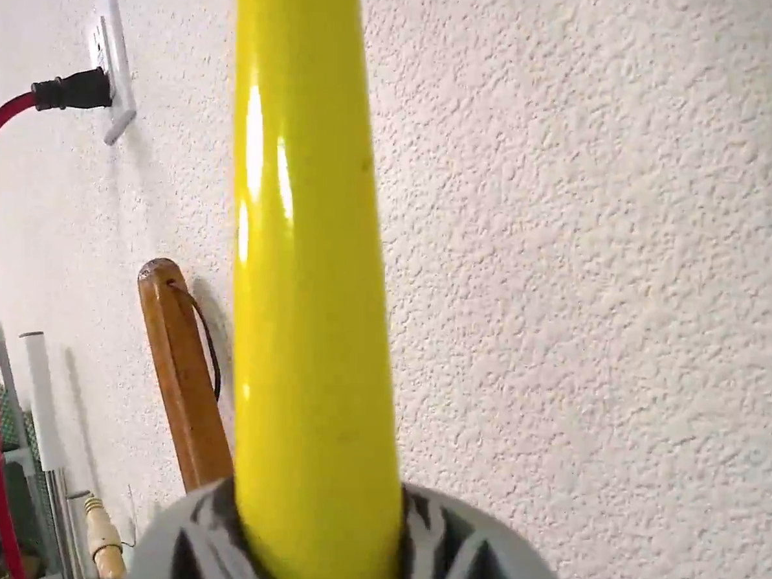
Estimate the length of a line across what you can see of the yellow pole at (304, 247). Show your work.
Physical size ≈ 2.5 cm
Opposite edges: (234, 253), (380, 241)
Apparent size = sqrt((380 - 234)^2 + (253 - 241)^2) = 146 px
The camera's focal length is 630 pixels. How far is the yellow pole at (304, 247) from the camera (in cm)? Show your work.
Depth = focal length * physical size / apparent size = 630 * 2.5 / 146 = 10.8 cm
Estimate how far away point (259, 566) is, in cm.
9.4
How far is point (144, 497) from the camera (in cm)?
57.3
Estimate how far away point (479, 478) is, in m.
0.25
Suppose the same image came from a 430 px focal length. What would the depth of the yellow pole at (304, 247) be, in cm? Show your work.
Depth = focal length * physical size / apparent size = 430 * 2.5 / 146 = 7.4 cm
